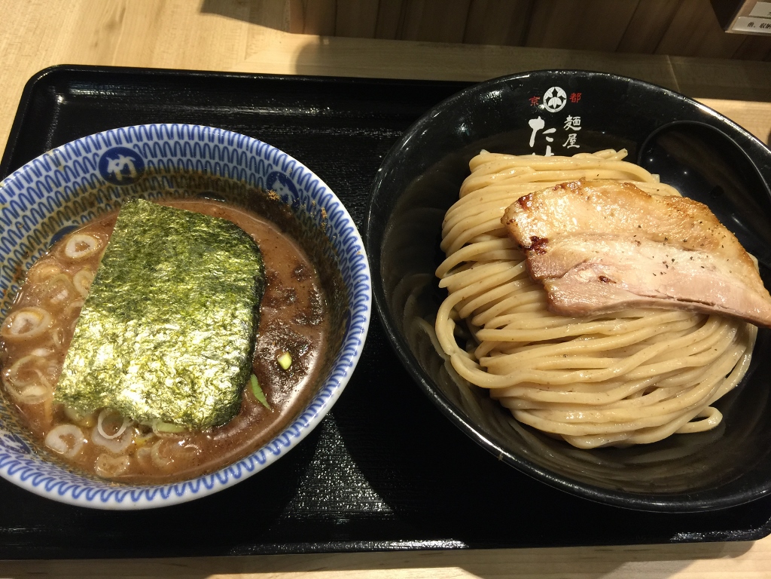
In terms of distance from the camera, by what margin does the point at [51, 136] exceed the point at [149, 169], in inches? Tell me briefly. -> That's about 3.1 in.
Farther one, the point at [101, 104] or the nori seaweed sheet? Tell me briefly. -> the point at [101, 104]
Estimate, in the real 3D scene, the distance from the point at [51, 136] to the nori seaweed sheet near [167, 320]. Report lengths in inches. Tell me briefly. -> Approximately 7.3 in.
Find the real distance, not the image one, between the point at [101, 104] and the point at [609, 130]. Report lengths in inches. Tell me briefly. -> roughly 12.0 in
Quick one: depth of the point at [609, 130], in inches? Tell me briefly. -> It's roughly 16.1 in from the lens.
